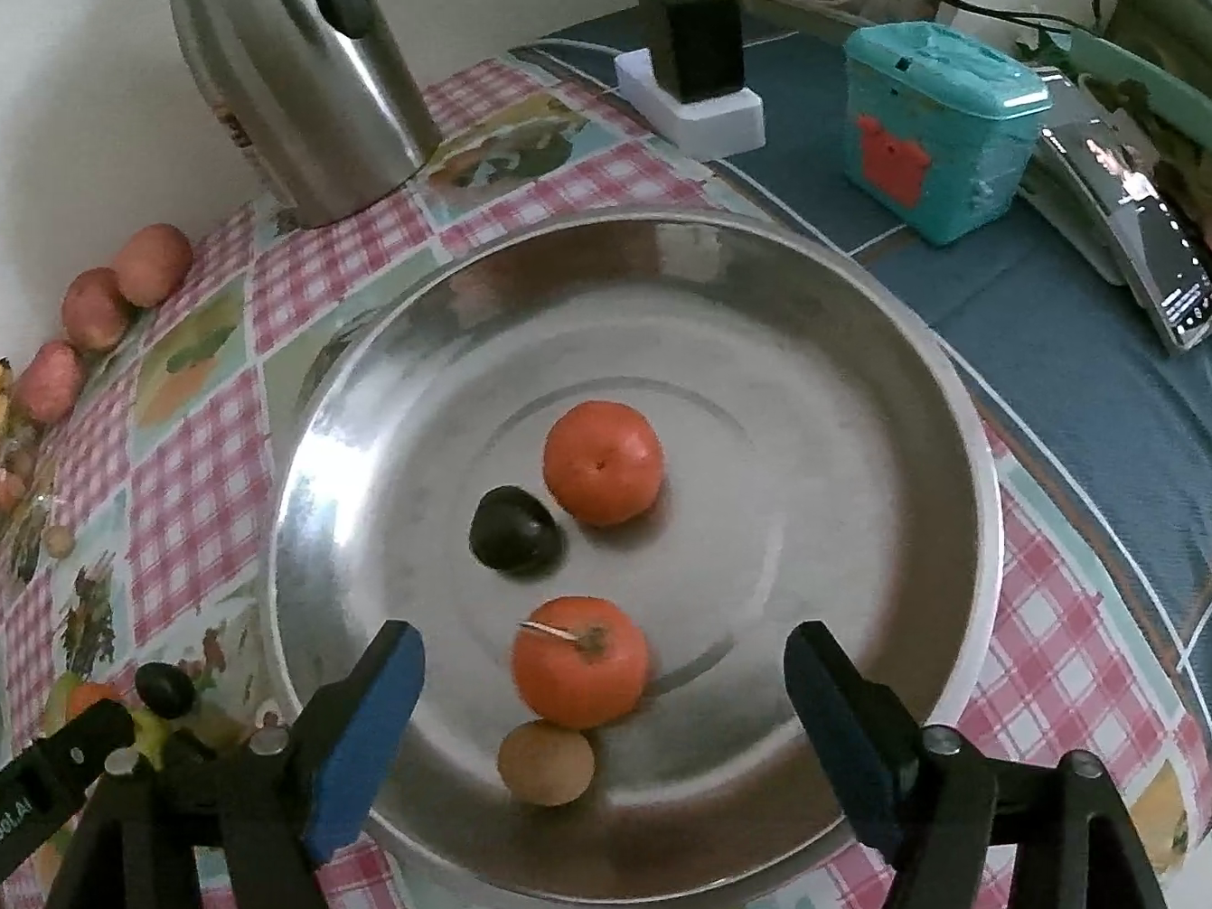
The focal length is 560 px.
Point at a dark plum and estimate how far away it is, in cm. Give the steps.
Location: (514, 532)
Endpoints: (500, 573), (536, 497)
Size in the image = sqrt((536 - 500)^2 + (573 - 497)^2) = 84 px
Physical size: about 2.7 cm
Distance = focal length * physical size / size in the image = 560 * 2.7 / 84 = 18.0 cm
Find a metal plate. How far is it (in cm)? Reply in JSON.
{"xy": [918, 366], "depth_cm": 14.8}
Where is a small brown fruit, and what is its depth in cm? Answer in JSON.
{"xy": [546, 763], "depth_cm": 13.6}
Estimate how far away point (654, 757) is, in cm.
14.9
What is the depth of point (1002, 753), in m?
0.120
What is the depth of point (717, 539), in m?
0.174
